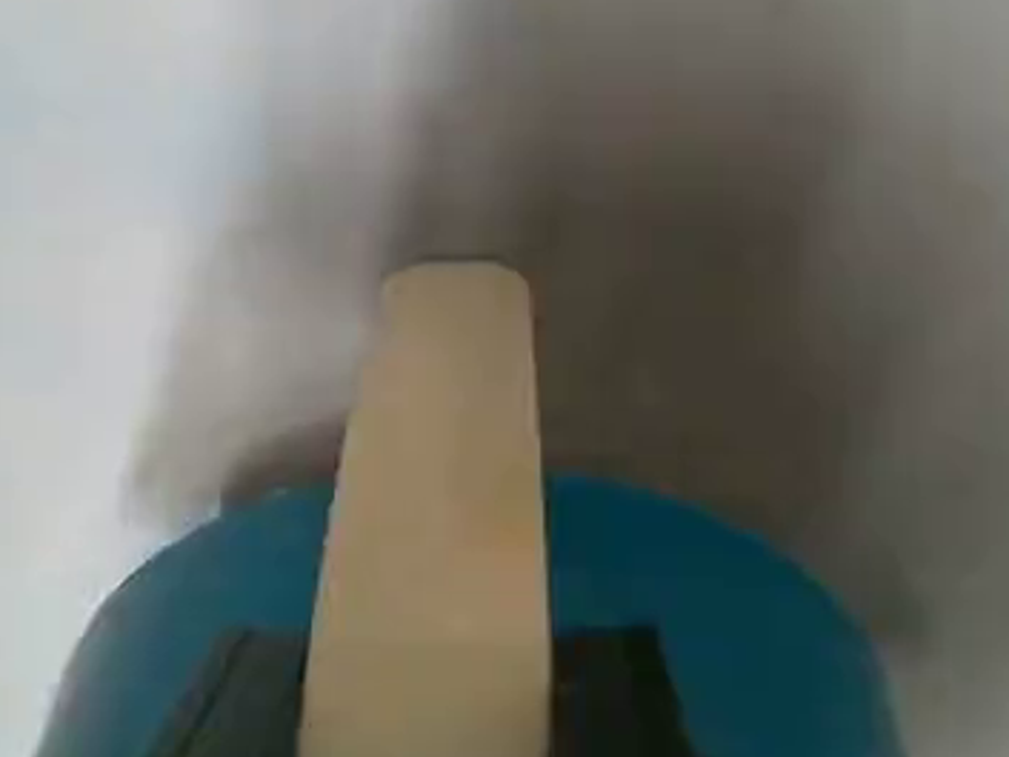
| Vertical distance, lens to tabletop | 22.7 centimeters |
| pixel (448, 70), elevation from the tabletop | 0.0 centimeters |
